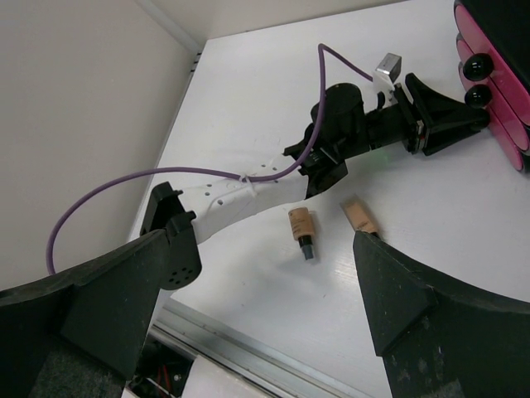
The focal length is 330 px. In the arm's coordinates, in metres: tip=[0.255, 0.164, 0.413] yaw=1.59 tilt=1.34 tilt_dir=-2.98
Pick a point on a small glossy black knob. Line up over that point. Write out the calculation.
Small glossy black knob: pixel (479, 66)
Where the gripper would land: (416, 309)
Error right in the image ≈ 0.136 m
Error up in the image ≈ 0.237 m
Image right, in the arm's axes = (cos(yaw), sin(yaw)) = (cos(1.59), sin(1.59)) = (-0.019, 1.000)
Image up, in the arm's axes = (-sin(yaw), cos(yaw)) = (-1.000, -0.019)
Move = error right * image right + error up * image up = 0.136 * (-0.019, 1.000) + 0.237 * (-1.000, -0.019) = (-0.240, 0.131) m
Goal = tip + move = (0.255, 0.164) + (-0.240, 0.131) = (0.015, 0.295) m
Length of the move = sqrt((-0.240)^2 + 0.131^2) = 0.273 m
Lined up before moving (within 0.02 m)? 0.273 >= 0.02, so no
